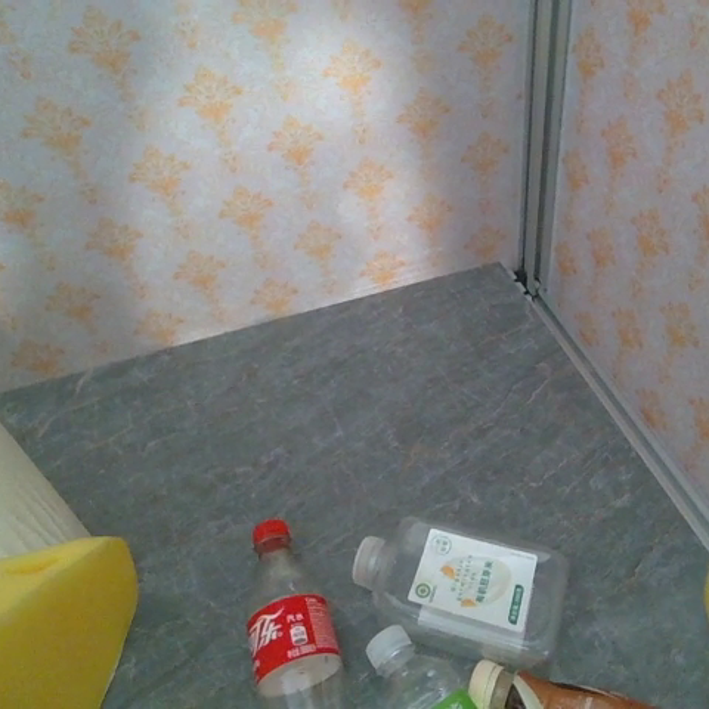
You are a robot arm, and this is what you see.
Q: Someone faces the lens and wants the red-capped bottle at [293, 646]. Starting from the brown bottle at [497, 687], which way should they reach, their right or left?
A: Right.
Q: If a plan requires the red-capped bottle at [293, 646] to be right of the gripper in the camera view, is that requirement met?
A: No.
